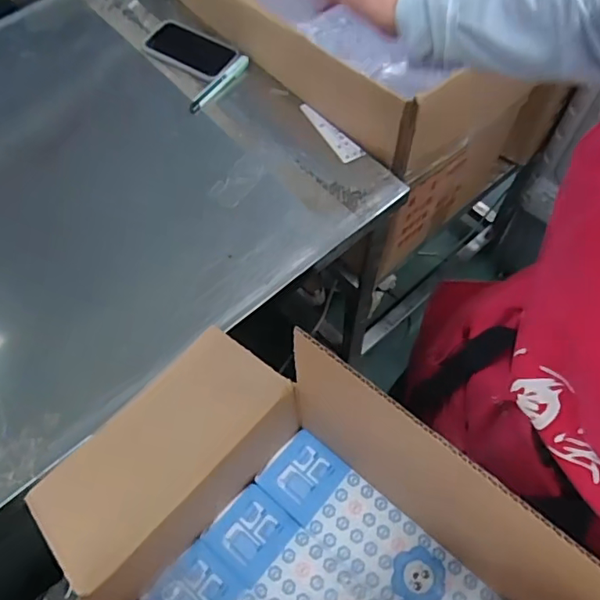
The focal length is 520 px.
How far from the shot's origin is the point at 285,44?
72.5 cm

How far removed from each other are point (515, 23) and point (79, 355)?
1.999 ft

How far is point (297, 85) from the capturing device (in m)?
0.758

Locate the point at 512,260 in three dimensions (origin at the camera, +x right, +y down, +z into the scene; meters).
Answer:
(0.622, -0.117, 1.524)

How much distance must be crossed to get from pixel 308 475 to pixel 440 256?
114.5 cm

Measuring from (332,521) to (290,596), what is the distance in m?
0.089

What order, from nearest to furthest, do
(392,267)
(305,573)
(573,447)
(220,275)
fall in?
(573,447) → (305,573) → (220,275) → (392,267)

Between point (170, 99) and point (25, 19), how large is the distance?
0.295 meters

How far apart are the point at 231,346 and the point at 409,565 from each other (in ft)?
1.020

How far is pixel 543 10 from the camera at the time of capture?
0.410 metres

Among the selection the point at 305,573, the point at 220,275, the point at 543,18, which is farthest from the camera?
the point at 220,275

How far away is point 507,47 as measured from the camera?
1.429 ft

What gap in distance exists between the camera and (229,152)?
740 mm

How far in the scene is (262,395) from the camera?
1.702 feet

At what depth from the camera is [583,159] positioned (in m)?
0.274

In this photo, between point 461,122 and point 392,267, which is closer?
point 461,122

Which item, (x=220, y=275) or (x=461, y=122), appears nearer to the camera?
(x=220, y=275)

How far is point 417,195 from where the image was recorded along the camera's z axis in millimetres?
856

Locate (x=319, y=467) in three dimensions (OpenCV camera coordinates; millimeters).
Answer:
(23, 200, 624)

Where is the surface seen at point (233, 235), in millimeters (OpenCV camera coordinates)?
(-86, -84, 676)

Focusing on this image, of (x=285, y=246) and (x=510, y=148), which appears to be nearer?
(x=285, y=246)

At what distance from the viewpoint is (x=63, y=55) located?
2.662ft

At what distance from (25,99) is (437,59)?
63.1 centimetres
